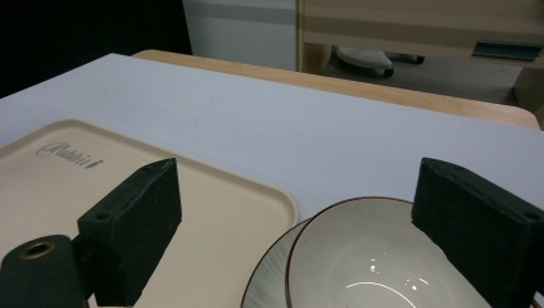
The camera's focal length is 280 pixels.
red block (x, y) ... red block not visible
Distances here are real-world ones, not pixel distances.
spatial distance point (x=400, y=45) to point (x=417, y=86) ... 450 millimeters
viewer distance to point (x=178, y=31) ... 1412 millimeters
